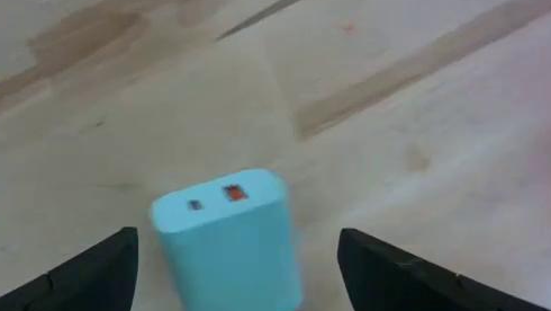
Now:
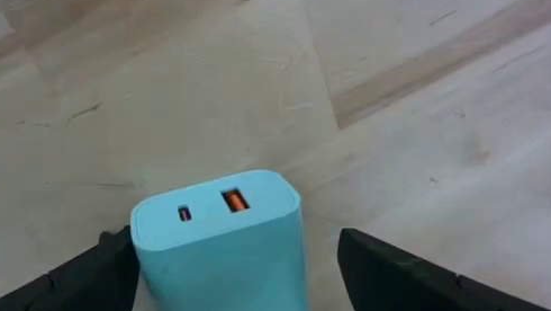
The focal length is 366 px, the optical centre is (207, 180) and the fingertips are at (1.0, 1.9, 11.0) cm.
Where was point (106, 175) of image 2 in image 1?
[112, 179]
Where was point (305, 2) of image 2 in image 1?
[266, 41]
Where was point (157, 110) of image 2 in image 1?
[153, 125]
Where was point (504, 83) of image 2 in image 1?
[436, 104]
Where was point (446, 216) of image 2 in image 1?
[402, 214]
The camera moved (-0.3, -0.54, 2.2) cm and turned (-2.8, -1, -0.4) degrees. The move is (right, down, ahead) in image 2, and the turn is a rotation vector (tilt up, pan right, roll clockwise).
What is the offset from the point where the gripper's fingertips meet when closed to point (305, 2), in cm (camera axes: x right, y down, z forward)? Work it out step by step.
Same point in image 1: (266, 41)
Lens distortion: small
Without the rotation = (266, 41) rotated by (2.8, 1, 0.4) degrees = (275, 20)
Shift in x = 275 - 305 = -30 px
Pixels from centre = 275 - 207 = 68 px
Depth = (focal length * move right - pixels from centre * move ahead) / shift = (366 * (-0.3) - 68 * 2.2) / (-30) = (-109.8 - 149.6) / (-30) = -259.4 / (-30) = 8.6 cm
Right of the camera = (x - centre x) * depth / focal length = (305 - 207) * 8.6 / 366 = 2.3 cm
Down from the camera = (y - centre y) * depth / focal length = (2 - 180) * 8.6 / 366 = -4.2 cm
Offset = (right, down, depth) - fingertips = (2.3, -4.2, 8.6) - (1.0, 1.9, 11.0) = (1.3, -6.1, -2.4) cm
Between the fingers? no
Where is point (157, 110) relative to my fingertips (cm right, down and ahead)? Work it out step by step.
Same point in image 1: (153, 125)
Lens distortion: small
Without the rotation = (153, 125) rotated by (2.8, 1, 0.4) degrees = (160, 106)
Shift in y = 106 - 110 = -4 px, too small to triangulate
Estimated depth ~ 9.5 cm
Right of the camera = (x - centre x) * depth / focal length = (157 - 207) * 9.5 / 366 = -1.3 cm
Down from the camera = (y - centre y) * depth / focal length = (110 - 180) * 9.5 / 366 = -1.8 cm
Offset = (right, down, depth) - fingertips = (-1.3, -1.8, 9.5) - (1.0, 1.9, 11.0) = (-2.3, -3.7, -1.5) cm
Between the fingers? no
